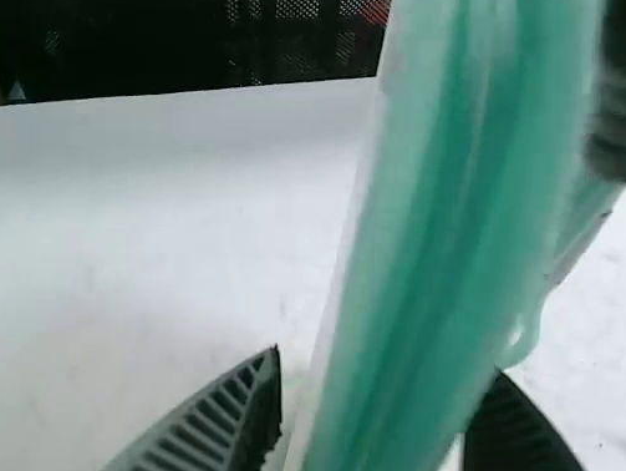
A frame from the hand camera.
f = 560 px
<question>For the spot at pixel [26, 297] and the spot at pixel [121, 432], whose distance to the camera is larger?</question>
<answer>The spot at pixel [26, 297]</answer>
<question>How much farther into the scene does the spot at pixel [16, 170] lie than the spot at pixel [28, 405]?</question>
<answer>Approximately 125 millimeters</answer>
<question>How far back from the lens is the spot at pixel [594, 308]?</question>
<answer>Approximately 303 millimeters</answer>
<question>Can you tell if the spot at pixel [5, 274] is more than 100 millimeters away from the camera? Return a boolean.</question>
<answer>True</answer>
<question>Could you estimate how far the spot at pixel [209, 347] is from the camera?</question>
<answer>Approximately 282 millimeters</answer>
